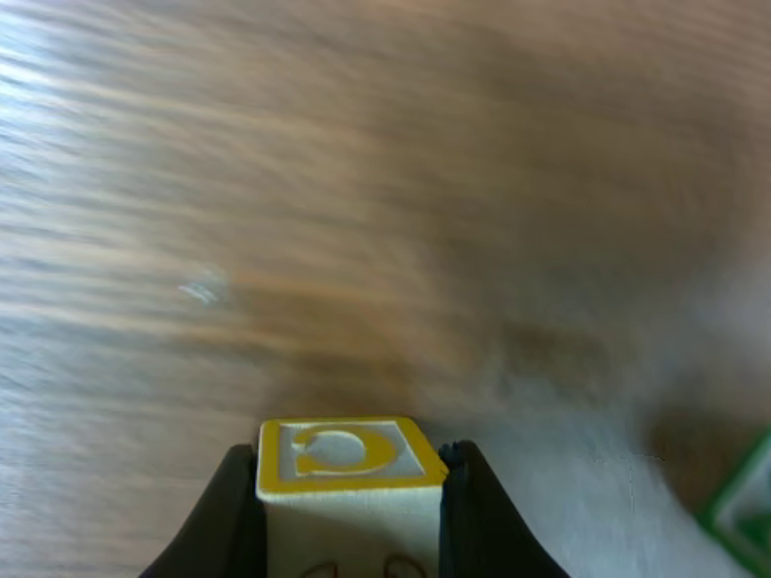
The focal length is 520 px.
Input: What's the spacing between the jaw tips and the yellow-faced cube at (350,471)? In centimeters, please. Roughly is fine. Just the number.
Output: 2
